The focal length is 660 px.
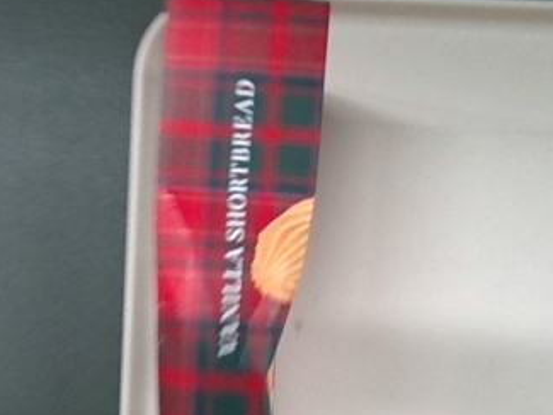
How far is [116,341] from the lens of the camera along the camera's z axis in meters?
0.261

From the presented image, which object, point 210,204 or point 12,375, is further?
point 12,375

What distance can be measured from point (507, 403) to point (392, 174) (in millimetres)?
102

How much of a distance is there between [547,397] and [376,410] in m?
0.067

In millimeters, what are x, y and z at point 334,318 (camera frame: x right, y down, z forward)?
(22, 45, 265)

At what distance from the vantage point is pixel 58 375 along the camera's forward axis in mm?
258

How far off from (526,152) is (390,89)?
0.059 meters

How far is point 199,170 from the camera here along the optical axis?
152mm

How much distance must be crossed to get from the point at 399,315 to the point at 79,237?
13.2cm

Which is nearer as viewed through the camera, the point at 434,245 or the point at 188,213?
the point at 188,213

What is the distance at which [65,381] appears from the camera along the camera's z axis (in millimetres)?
258

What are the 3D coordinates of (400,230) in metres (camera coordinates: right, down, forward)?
(0.048, 0.010, 0.268)

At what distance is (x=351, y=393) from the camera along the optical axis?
0.866 ft

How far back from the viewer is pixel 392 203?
0.269 m

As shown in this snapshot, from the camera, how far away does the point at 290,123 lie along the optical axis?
0.507 ft

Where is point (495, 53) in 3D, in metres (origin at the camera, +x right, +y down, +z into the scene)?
(0.084, -0.059, 0.275)

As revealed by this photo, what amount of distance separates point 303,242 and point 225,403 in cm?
4.3

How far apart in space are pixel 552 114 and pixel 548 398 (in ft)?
0.367

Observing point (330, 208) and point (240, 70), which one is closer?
point (240, 70)

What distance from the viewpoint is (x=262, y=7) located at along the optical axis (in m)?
0.153

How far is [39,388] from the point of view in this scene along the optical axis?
0.843 ft
